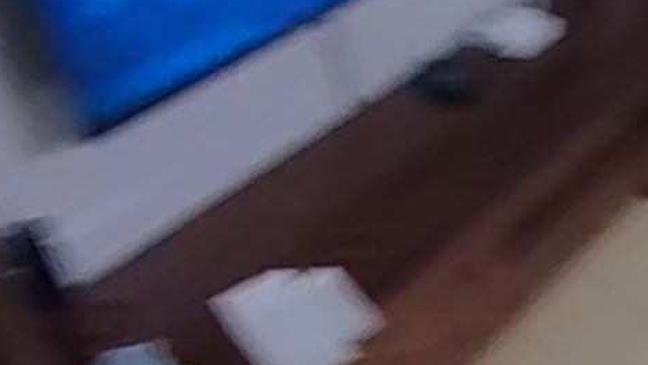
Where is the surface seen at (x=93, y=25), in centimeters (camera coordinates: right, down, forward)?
(-28.5, -19.9, 122.0)

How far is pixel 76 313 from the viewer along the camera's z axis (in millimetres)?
1468

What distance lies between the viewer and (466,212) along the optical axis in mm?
1569

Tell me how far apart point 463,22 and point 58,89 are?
0.831 m

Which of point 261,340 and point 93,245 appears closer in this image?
point 261,340

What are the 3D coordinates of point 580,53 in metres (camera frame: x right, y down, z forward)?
(0.584, -0.299, 1.957)

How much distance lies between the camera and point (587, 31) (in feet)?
6.618

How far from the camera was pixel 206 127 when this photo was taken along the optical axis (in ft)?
5.122

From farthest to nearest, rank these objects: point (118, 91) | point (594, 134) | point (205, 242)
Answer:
point (594, 134) → point (205, 242) → point (118, 91)

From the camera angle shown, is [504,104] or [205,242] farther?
[504,104]

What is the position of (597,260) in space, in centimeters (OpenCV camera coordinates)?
(64.8, 18.6, 201.9)

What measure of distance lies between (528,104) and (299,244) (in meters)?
0.564

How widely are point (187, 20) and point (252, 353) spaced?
48.8cm

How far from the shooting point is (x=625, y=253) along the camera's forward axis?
1987mm

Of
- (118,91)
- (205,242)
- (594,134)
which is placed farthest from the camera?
(594,134)

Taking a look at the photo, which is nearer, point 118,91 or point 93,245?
point 118,91

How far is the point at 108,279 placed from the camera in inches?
57.08

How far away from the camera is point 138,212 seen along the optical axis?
1.591m

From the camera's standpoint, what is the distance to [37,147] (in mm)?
1419

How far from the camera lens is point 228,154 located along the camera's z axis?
1.633m

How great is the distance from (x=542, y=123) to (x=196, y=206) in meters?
0.675

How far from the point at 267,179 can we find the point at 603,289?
32.29 inches

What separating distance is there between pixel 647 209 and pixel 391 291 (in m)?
0.950
